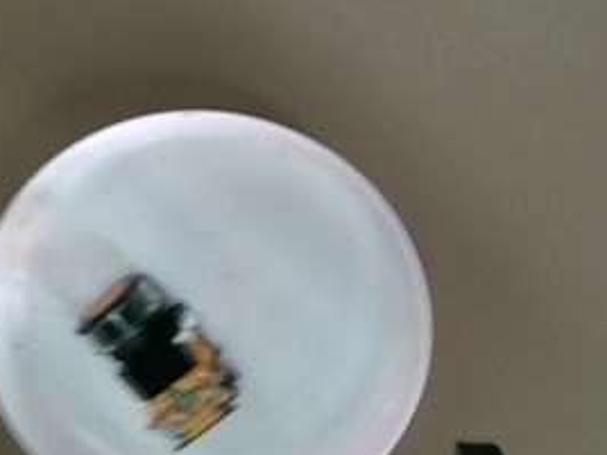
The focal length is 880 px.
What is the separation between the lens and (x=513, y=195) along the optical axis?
361 millimetres

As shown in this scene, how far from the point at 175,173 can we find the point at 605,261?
0.180 meters

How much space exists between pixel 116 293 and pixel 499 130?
170mm

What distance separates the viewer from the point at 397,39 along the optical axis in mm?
344

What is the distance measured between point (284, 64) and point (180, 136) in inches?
2.02

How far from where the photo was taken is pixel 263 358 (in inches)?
14.92

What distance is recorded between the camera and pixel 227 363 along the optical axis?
0.379 m

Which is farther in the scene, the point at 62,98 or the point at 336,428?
the point at 336,428

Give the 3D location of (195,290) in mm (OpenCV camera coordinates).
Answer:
(-46, 26, 372)

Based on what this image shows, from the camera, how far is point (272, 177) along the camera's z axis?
13.97 inches

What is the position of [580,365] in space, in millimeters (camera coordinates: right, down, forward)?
(116, 57, 381)

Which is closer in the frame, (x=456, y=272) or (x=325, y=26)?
(x=325, y=26)

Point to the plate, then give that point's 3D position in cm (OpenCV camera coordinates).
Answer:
[302, 254], at (-0.1, 1.1, 36.6)

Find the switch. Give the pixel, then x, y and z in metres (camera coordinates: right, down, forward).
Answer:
(155, 358), at (-0.060, 0.052, 0.356)

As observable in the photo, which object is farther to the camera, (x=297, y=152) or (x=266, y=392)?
(x=266, y=392)

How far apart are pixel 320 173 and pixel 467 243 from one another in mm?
69

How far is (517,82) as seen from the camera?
1.142 feet

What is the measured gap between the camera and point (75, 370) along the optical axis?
1.252ft

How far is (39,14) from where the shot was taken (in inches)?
13.56
